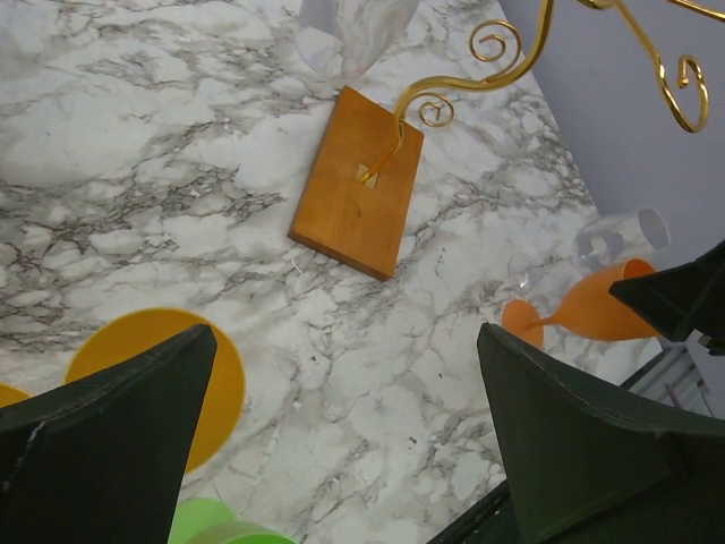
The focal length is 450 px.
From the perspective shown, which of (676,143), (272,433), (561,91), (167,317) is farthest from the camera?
(561,91)

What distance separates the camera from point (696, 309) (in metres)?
0.337

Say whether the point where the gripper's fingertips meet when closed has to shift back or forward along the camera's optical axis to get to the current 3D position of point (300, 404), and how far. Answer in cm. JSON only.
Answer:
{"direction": "forward", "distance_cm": 26.5}

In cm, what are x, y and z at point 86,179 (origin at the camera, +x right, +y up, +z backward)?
(-24.1, 8.4, -37.9)

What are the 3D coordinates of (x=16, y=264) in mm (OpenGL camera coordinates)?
(-269, 10, -338)

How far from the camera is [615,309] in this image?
44.1cm

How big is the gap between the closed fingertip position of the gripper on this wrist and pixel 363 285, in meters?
0.336

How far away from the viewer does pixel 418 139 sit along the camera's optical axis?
56.3 centimetres

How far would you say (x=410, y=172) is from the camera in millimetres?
540

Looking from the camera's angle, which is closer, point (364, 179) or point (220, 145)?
point (220, 145)

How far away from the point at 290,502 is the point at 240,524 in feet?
0.516

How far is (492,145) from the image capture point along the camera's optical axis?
0.669 m

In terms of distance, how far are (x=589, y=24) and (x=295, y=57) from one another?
1.699 ft

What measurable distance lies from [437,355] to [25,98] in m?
0.463

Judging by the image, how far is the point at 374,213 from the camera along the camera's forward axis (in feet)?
1.624

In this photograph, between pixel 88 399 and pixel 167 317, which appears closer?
pixel 88 399

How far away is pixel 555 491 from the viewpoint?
0.297 ft

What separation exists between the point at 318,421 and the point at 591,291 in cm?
31.2

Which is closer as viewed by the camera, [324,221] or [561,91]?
[324,221]

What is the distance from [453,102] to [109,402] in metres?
0.658

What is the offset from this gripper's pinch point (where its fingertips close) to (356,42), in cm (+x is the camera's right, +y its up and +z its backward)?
(0.0, 17.4, -14.3)

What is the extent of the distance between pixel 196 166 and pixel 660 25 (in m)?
0.692

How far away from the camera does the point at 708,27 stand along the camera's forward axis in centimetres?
60.9

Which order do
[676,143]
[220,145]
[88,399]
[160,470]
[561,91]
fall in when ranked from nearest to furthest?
[88,399], [160,470], [220,145], [676,143], [561,91]

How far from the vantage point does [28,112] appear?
37.2 cm

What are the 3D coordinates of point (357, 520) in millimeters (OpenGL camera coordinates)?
(-8, -225, -408)

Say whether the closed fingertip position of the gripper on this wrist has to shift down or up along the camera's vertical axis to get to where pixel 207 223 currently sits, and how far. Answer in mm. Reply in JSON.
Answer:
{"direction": "up", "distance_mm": 70}
